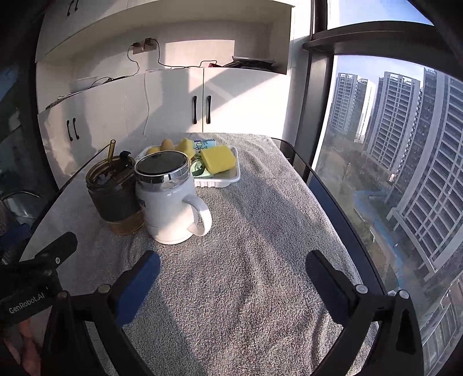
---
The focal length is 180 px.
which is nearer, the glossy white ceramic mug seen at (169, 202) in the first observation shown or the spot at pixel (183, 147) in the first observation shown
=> glossy white ceramic mug seen at (169, 202) in the first observation shown
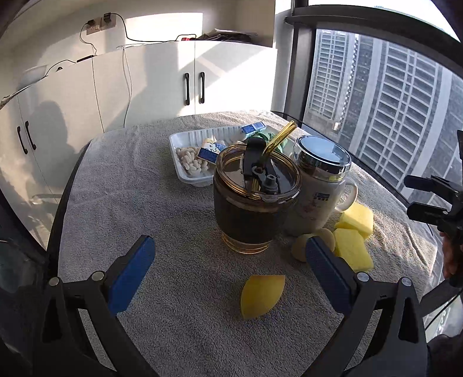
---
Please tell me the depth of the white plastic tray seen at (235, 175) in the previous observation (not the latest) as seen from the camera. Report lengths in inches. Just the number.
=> 14.9
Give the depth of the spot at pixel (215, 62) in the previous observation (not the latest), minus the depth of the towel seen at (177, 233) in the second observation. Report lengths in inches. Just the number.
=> 21.0
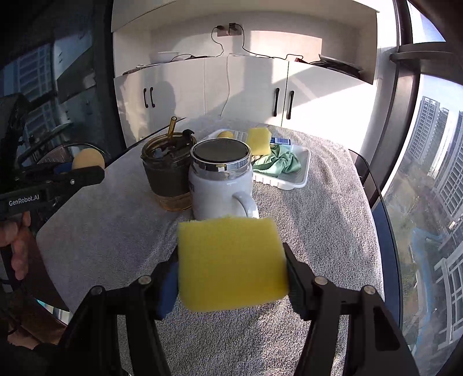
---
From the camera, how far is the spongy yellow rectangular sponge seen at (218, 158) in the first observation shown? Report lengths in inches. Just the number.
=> 15.0
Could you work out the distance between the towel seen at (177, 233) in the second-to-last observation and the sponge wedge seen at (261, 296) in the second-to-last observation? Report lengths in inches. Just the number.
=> 5.5
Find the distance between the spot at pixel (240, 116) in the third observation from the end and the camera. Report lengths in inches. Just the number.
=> 28.9
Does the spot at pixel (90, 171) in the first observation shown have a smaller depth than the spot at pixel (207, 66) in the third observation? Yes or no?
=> yes
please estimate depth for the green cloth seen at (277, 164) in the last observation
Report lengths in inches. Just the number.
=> 13.8
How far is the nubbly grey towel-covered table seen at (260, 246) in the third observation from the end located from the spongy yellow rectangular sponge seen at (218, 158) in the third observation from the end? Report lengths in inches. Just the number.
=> 8.4
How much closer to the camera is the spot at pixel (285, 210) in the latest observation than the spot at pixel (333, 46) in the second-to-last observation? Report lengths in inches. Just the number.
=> 10.0
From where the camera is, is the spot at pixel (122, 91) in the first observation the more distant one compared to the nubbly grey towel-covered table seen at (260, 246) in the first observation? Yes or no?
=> yes
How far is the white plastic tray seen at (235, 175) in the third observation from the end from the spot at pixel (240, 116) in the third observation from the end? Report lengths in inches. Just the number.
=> 19.0
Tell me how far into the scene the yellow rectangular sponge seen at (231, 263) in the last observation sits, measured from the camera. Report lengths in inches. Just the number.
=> 3.8
